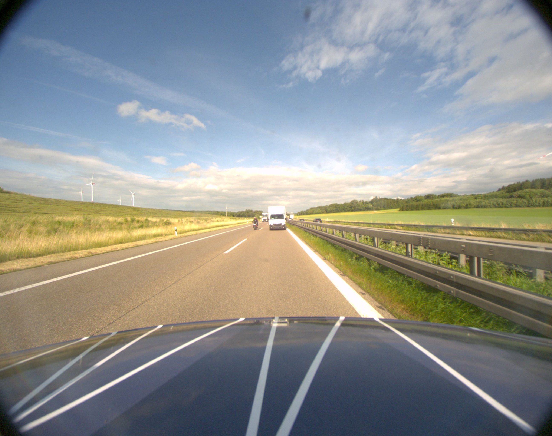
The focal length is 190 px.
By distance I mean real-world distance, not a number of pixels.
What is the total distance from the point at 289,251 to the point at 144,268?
19.3 feet

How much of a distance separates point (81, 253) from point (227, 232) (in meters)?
13.2

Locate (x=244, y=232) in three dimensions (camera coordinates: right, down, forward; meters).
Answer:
(-3.78, 1.44, 22.55)

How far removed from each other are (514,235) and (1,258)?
2914 cm

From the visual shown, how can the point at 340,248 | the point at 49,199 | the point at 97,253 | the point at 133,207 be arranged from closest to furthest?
the point at 340,248 → the point at 97,253 → the point at 49,199 → the point at 133,207

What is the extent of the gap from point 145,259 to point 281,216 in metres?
18.7

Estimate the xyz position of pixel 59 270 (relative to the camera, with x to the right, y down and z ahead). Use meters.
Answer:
(-8.28, 1.89, 7.37)

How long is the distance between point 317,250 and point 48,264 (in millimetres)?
11288

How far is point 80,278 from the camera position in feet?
19.4

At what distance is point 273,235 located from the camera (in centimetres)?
1765

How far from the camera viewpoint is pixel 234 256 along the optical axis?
27.9 ft

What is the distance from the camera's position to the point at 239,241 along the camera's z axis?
13.8 m

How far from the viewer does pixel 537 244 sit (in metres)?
11.4

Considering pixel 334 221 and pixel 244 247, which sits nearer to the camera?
pixel 244 247

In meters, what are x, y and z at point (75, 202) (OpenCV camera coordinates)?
(-61.26, -5.33, 59.04)

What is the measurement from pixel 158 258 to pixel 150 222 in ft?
112

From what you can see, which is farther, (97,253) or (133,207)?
(133,207)

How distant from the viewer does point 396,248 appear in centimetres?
403

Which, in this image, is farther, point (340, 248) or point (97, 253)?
point (97, 253)

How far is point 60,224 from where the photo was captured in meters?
25.0

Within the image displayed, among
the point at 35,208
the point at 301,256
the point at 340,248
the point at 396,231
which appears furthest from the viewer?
the point at 35,208

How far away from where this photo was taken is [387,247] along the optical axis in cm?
438

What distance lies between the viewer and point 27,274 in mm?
6915
